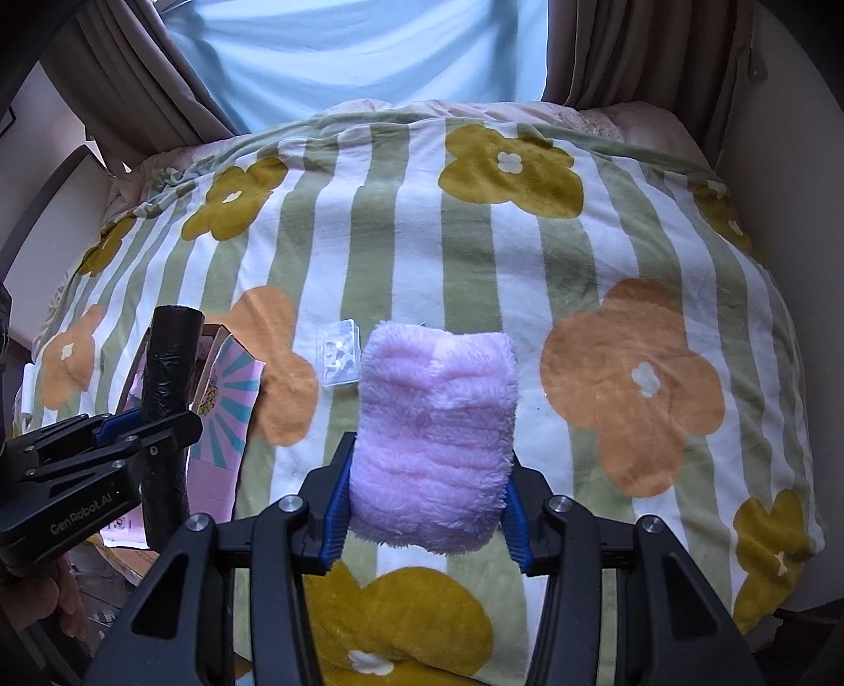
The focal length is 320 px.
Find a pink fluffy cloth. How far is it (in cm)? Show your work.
Location: (432, 463)
Edges: (357, 432), (512, 447)
Size in the image = √((512 − 357)² + (447 − 432)²) = 156 px
Physical size ≈ 4.9 cm
Distance from the camera = focal length × physical size ÷ size in the image = 320 × 4.9 ÷ 156 = 10.1 cm
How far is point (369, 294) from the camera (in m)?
0.436
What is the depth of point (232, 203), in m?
0.523
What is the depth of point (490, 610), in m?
0.236
